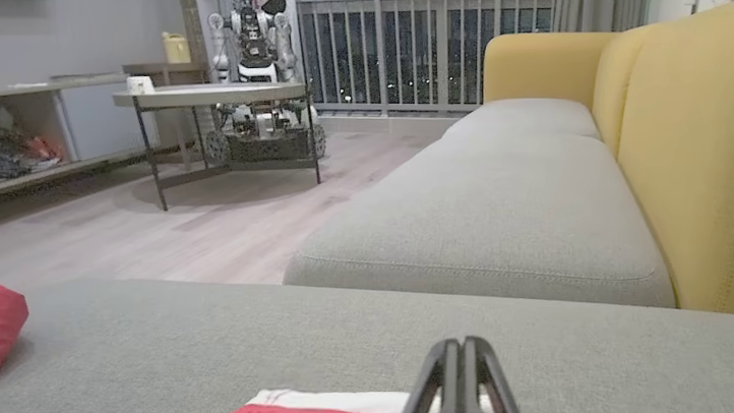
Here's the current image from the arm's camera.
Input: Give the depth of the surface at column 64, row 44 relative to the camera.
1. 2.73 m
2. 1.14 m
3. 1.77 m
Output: 1. 2.73 m
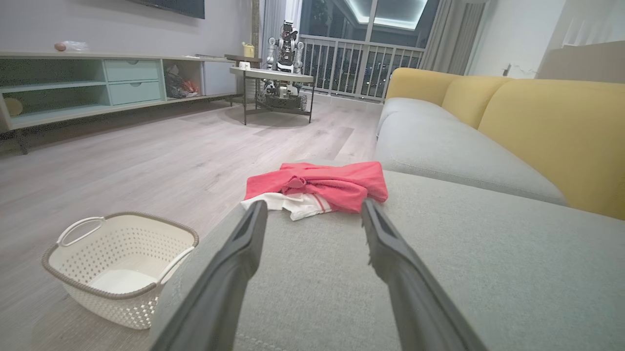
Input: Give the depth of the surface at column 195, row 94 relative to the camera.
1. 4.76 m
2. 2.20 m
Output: 2. 2.20 m
